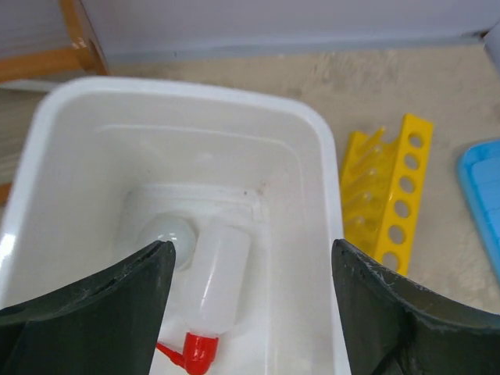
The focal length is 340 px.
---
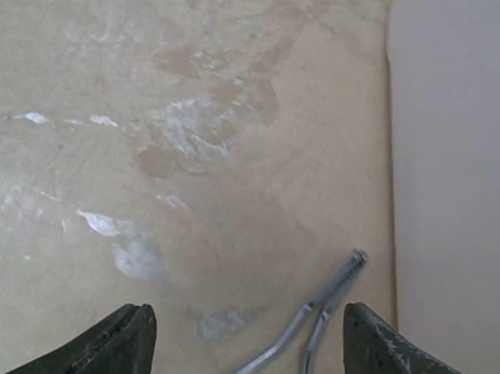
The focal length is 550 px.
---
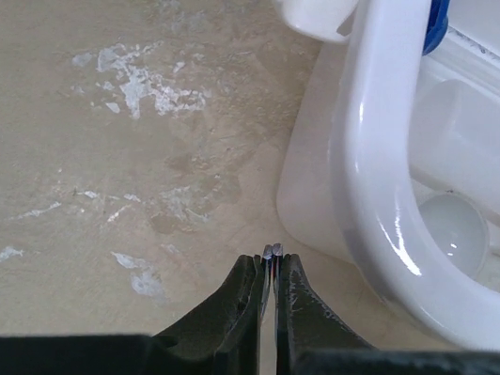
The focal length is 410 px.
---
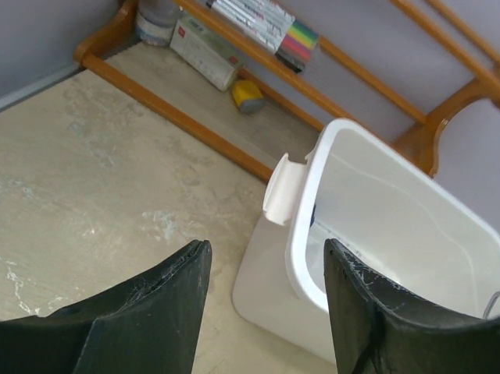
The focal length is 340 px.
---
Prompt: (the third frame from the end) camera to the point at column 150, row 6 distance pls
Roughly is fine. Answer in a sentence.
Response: The point at column 150, row 6 appears at a camera distance of 8 inches.

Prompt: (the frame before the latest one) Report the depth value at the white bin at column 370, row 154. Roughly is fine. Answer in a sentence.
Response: The estimated depth of the white bin at column 370, row 154 from the camera is 3 inches.

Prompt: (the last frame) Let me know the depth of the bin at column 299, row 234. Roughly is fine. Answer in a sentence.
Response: The z-distance from the camera to the bin at column 299, row 234 is 11 inches.

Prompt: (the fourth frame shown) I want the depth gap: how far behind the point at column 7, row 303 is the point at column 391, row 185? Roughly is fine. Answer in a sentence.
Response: From the viewpoint, the point at column 391, row 185 is farther than the point at column 7, row 303 by approximately 4 inches.

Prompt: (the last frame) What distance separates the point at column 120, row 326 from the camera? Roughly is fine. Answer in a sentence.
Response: The distance between the lens and the point at column 120, row 326 is 3 inches.

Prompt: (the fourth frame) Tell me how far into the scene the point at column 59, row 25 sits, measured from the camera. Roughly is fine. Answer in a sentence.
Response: The z-distance from the camera to the point at column 59, row 25 is 17 inches.

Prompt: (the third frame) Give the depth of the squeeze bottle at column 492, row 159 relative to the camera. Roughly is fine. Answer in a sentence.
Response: The scene depth at the squeeze bottle at column 492, row 159 is 9 inches.

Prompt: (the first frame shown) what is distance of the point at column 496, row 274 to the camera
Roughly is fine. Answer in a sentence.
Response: The point at column 496, row 274 lies at roughly 18 inches from the camera.

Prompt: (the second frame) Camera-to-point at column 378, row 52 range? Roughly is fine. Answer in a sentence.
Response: The image puts the point at column 378, row 52 at a depth of 9 inches.

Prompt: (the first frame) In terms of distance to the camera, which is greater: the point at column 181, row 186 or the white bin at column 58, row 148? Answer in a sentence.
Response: Of the point at column 181, row 186 and the white bin at column 58, row 148, the more remote from the camera is the point at column 181, row 186.

